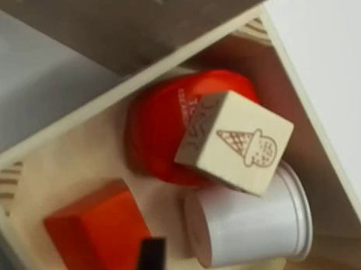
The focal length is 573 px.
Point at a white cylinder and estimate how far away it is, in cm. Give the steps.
Location: (255, 224)
Opposite edges: (192, 245), (308, 204)
Span in the image = sqrt((308 - 192)^2 + (245 - 204)^2) = 123 px
Physical span ≈ 5.6 cm
Distance from the camera = focal length * physical span / span in the image = 573 * 5.6 / 123 = 26.1 cm
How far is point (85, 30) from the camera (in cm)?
22.9
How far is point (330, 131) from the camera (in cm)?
32.2
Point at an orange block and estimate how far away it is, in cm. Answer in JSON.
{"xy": [102, 235], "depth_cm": 23.0}
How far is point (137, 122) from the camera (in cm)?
24.7
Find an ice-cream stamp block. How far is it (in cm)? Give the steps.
Location: (250, 146)
Opposite edges: (189, 119), (279, 161)
Span in the image = sqrt((279 - 189)^2 + (161 - 119)^2) = 99 px
Physical span ≈ 4.0 cm
Distance from the camera = focal length * physical span / span in the image = 573 * 4.0 / 99 = 23.2 cm
